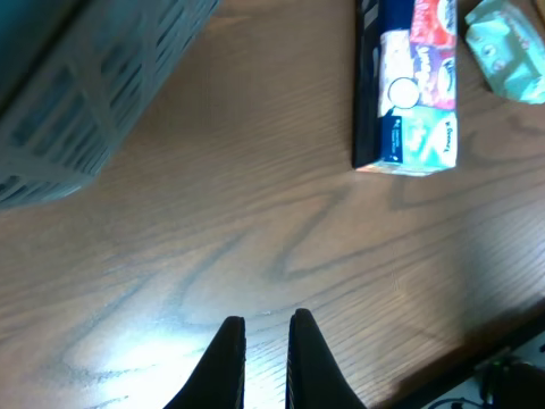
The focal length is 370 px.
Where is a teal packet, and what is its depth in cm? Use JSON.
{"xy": [504, 41], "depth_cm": 35.9}
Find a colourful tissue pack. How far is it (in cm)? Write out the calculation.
Location: (407, 124)
Endpoints: (358, 88), (455, 88)
Apparent span = 455 - 358 = 97 px
Real span ≈ 8.2 cm
Depth = focal length · real span / apparent span = 370 · 8.2 / 97 = 31.3 cm
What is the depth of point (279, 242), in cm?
33.4
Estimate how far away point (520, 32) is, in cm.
34.9
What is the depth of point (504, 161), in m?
0.394
